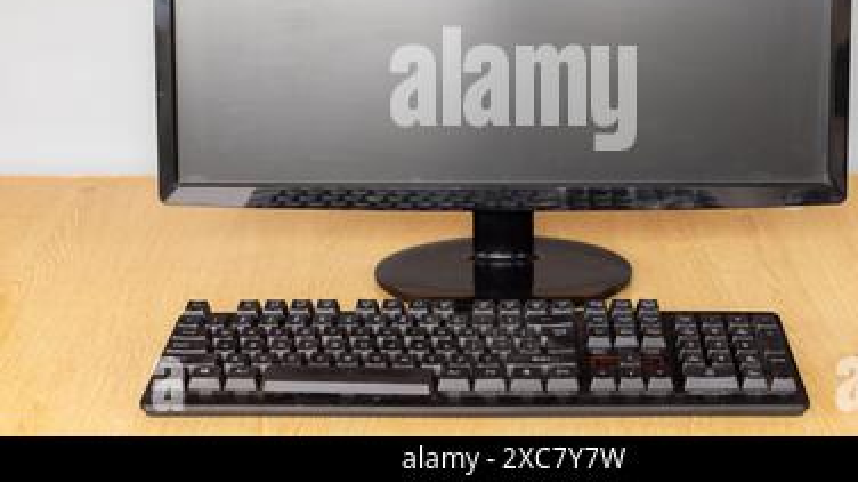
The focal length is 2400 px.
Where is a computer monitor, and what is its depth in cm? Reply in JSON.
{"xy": [500, 10], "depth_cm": 175.3}
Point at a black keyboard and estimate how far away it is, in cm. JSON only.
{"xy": [471, 359], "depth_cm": 160.3}
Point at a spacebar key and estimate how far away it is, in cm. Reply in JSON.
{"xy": [347, 380], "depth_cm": 157.9}
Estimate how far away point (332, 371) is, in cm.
158.9
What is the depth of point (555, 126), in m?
1.77
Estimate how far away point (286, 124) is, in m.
1.77
